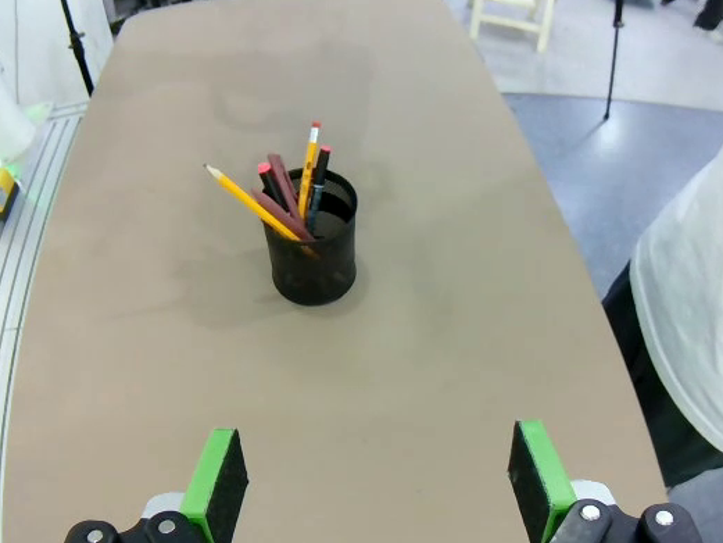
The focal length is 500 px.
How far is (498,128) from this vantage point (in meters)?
0.630

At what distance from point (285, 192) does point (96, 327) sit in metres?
0.237

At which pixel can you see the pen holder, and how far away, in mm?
(314,245), 401 mm

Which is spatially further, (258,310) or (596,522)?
(258,310)

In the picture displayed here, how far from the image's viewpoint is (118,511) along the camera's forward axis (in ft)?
1.154

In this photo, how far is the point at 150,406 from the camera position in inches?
16.05

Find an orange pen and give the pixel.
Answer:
(308,164)

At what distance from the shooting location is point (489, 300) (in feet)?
1.571

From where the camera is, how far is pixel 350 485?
37.7cm

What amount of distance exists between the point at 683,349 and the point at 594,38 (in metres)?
2.871

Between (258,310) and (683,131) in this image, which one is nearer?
(258,310)

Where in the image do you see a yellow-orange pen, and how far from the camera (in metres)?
(251, 204), 0.386 metres

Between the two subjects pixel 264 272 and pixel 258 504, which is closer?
pixel 258 504

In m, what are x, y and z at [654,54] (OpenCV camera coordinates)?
(1.885, -1.434, 2.679)

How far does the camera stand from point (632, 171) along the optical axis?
2.012 metres

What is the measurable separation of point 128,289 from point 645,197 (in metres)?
2.086

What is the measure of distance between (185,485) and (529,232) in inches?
16.72

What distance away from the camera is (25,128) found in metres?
0.775

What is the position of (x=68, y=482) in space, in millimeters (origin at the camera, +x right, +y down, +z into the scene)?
(-257, 180, 361)

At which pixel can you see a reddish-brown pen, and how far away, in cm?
(292, 200), 40.4 cm

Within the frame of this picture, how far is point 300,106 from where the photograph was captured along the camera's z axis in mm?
644
